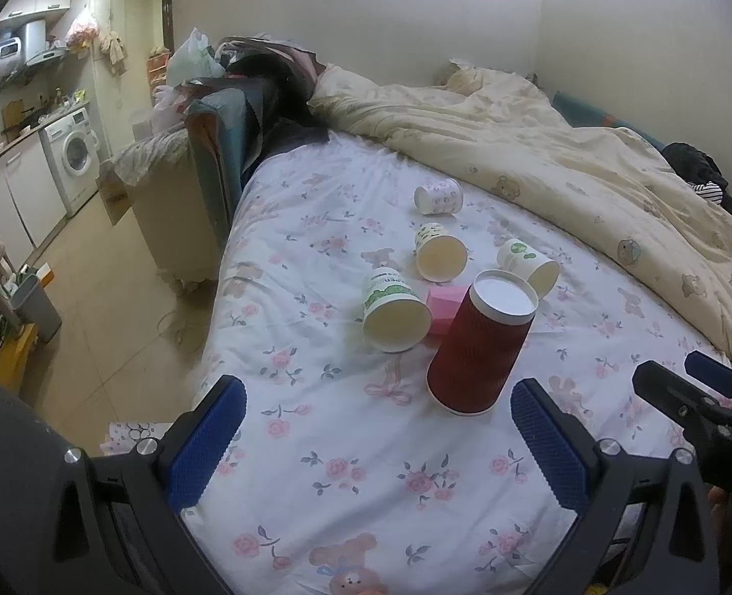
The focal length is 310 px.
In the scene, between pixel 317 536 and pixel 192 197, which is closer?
pixel 317 536

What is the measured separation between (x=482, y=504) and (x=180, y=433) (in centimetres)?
24.3

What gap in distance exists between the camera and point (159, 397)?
0.741 m

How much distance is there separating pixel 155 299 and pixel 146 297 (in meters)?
0.059

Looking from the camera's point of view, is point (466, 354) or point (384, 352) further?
point (384, 352)

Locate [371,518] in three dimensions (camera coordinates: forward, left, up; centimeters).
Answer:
(20.2, -0.2, -17.4)

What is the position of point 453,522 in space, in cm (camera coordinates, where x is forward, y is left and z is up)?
(19.6, -6.8, -18.1)

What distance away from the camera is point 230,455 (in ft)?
0.720

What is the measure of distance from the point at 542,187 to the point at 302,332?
1.703 feet

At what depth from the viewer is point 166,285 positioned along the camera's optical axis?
1053 millimetres

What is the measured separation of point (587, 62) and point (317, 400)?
1.807m

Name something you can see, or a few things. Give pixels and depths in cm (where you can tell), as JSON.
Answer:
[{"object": "cream bear-print duvet", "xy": [579, 167], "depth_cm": 63.0}, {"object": "tiled floor", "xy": [96, 289]}, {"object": "floral bedsheet", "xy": [356, 477], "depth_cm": 22.8}, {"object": "washing machine", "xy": [73, 154]}, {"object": "dark red ribbed paper cup", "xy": [480, 348], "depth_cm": 23.8}]

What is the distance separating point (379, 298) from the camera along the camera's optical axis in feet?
1.011

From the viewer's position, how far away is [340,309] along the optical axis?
0.376m

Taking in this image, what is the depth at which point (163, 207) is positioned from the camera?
0.713 meters

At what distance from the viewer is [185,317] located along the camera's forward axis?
3.101 feet

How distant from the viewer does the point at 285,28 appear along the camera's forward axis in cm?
108.3

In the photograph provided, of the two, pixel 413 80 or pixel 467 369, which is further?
pixel 413 80
